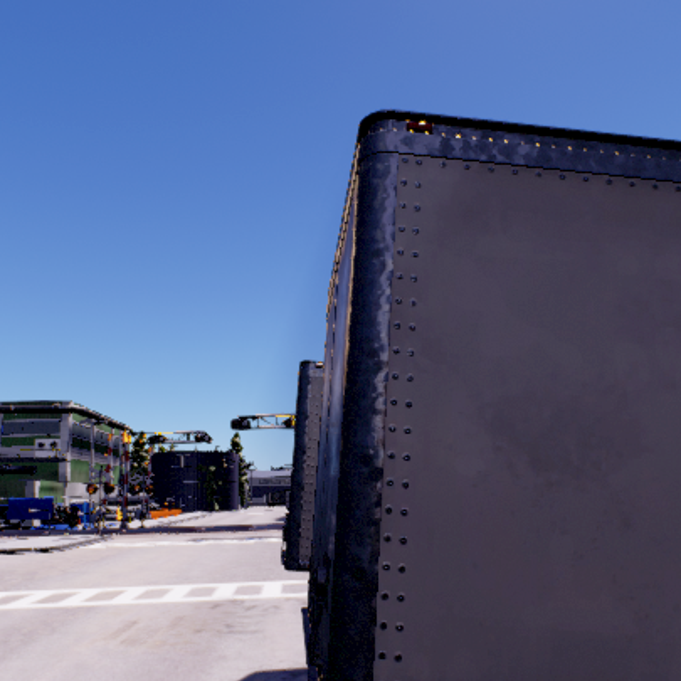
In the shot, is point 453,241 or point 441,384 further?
point 453,241

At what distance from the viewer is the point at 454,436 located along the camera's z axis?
2.40m

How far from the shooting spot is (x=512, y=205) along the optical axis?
9.04 ft

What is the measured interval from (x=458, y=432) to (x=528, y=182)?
131 centimetres

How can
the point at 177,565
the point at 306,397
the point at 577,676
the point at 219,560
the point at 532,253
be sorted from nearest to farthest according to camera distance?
the point at 577,676 < the point at 532,253 < the point at 306,397 < the point at 177,565 < the point at 219,560

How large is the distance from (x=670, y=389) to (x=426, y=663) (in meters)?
1.69

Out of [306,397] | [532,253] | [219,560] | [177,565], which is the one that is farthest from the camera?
[219,560]

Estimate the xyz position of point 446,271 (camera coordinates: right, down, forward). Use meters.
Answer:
(0.50, -0.31, 2.63)

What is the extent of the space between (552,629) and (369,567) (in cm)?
84

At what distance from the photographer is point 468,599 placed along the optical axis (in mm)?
2200

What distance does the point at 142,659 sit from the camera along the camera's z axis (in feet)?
28.4

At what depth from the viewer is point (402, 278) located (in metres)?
2.60

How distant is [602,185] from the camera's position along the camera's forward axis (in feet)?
9.30

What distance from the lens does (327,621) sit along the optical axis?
2.46 meters

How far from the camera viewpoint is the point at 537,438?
243cm

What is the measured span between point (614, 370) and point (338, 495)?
142cm

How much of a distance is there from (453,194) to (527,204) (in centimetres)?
37

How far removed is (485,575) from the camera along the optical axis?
2.24 metres

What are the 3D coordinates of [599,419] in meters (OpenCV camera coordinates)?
(1.20, 0.38, 2.49)

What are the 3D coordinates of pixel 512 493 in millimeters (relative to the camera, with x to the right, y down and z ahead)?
(767, 692, 2349)

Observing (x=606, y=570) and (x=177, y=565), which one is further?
(x=177, y=565)

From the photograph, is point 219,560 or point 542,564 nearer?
point 542,564

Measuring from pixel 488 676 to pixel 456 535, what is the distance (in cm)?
59
